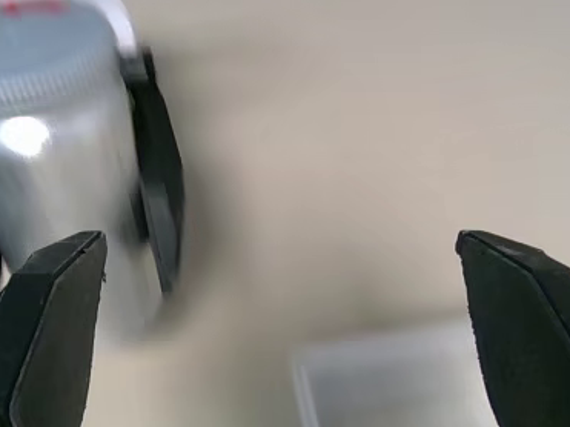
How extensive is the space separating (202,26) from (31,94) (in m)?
0.367

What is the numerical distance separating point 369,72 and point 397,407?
0.819 feet

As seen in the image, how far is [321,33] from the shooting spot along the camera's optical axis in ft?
1.541

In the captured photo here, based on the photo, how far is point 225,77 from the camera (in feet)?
1.422

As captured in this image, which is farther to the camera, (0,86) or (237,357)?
(237,357)

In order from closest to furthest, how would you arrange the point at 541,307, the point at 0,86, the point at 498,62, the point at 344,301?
the point at 541,307 → the point at 0,86 → the point at 344,301 → the point at 498,62

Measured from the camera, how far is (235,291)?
0.300 m

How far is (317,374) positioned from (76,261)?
0.584 ft

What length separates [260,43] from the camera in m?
0.463

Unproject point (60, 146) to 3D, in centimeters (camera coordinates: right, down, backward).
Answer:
(-5.7, -1.7, -14.9)

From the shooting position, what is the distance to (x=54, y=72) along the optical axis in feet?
0.464

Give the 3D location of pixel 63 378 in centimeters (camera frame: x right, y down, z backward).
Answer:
(-3.6, 2.7, -9.5)

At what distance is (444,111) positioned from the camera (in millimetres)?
391

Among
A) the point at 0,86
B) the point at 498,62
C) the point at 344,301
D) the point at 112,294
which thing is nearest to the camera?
the point at 0,86

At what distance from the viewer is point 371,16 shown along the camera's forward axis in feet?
1.590

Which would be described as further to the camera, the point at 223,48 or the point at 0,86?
the point at 223,48

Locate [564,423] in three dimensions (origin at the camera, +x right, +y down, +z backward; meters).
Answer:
(0.039, 0.029, -0.087)

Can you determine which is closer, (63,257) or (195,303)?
(63,257)

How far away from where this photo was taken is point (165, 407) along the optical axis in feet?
0.841

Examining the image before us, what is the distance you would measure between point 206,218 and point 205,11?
0.244 metres

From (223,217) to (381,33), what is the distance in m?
0.217

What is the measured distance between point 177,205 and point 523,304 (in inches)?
4.47

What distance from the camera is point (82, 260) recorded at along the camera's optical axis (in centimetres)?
10.8
